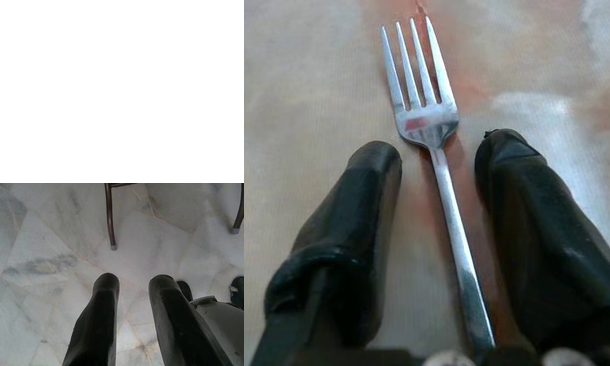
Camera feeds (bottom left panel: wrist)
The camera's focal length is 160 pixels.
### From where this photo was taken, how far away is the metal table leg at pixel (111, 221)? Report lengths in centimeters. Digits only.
47.4

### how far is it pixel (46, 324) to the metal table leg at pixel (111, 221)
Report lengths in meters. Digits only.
0.481

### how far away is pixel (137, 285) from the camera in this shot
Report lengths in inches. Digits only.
22.0

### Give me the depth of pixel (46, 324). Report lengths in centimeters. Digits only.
62.9

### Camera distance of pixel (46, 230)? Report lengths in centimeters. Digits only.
60.0

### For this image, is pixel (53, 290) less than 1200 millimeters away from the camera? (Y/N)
Y.

